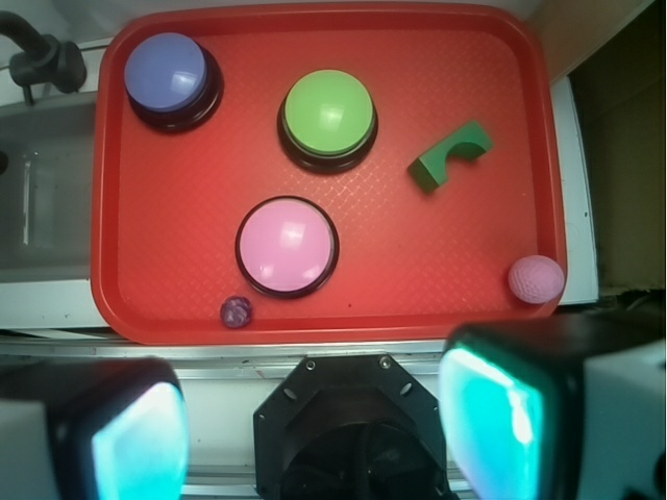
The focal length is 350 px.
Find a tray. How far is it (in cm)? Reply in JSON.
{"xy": [166, 249], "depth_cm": 30.1}
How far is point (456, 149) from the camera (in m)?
0.291
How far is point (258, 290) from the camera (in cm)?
29.1
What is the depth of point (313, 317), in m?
0.298
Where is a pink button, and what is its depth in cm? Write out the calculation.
Pixel: (285, 245)
Endpoints: (236, 247), (337, 247)
Size in pixels = 337 − 236 = 101 px
True size ≈ 8.0 cm
Depth = focal length × true size / size in pixels = 350 × 8.0 / 101 = 27.7 cm
